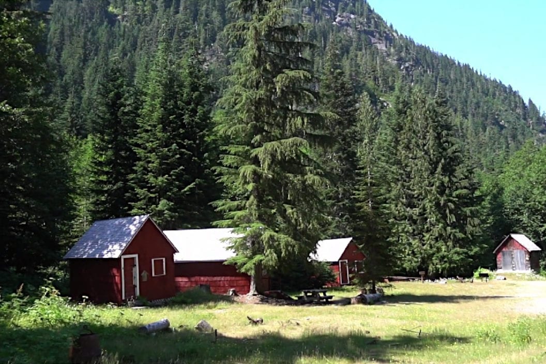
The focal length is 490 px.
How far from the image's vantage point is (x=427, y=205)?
51938 mm

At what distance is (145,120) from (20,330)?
31.6 metres

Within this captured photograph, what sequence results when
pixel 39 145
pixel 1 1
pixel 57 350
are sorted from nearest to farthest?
pixel 57 350 < pixel 1 1 < pixel 39 145

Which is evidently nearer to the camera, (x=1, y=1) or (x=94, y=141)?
(x=1, y=1)

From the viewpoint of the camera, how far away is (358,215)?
2881 cm

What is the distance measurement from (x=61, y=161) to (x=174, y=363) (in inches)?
815

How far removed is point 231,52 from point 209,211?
55.4 ft

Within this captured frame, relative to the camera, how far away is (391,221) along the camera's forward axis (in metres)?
51.7

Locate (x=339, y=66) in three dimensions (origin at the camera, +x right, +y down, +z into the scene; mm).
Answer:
(8251, -14241, 60438)

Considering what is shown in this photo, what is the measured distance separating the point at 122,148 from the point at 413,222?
3190 centimetres

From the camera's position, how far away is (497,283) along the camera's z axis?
47.1m

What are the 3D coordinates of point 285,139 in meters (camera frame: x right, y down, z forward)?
(0.64, -2.25, 25.84)

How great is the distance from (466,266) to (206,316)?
38.4 meters

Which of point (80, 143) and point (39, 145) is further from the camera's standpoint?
point (80, 143)

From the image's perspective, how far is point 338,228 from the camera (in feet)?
165

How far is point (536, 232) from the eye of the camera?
2489 inches

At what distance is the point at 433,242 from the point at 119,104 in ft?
109

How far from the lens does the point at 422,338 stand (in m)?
14.5

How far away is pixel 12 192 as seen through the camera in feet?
77.9

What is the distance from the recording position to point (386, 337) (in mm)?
14945

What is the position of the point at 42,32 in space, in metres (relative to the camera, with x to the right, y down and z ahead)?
(-11.41, -7.40, 24.23)

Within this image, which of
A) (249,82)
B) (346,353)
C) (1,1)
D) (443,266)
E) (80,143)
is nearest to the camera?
(346,353)

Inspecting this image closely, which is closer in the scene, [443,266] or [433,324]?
[433,324]
